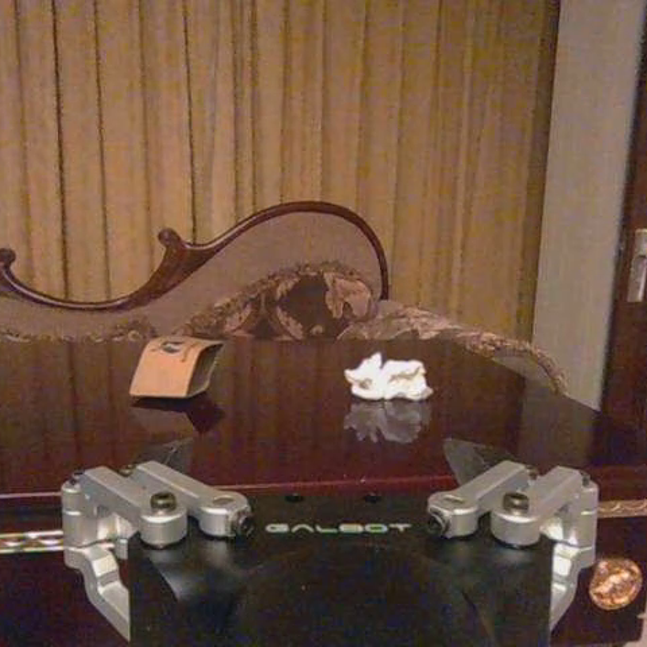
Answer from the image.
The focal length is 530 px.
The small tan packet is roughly 0.08 meters across.
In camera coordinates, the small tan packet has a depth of 0.50 meters.
